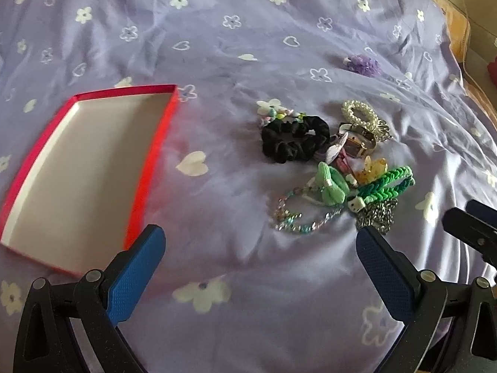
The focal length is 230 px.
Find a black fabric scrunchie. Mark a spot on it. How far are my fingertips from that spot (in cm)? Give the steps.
Where the fingertips would meet: at (260, 221), depth ~ 13.1 cm
Black fabric scrunchie: at (282, 151), depth ~ 25.1 cm
Forward = object depth - fingertip depth = 25.1 - 13.1 = 12.0 cm
Right of the fingertips ~ 2.4 cm
Down from the fingertips ~ -4.7 cm
Straight-line distance = sqrt(forward**2 + right**2 + down**2) = sqrt(12.0**2 + 2.4**2 + (-4.7)**2) = 13.1 cm
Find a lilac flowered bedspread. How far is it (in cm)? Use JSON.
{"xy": [239, 13], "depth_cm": 47.0}
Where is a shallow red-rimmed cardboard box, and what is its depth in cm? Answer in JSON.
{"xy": [74, 206], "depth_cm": 19.5}
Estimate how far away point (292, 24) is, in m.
0.504
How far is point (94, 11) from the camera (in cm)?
34.0
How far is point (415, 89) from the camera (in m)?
0.456
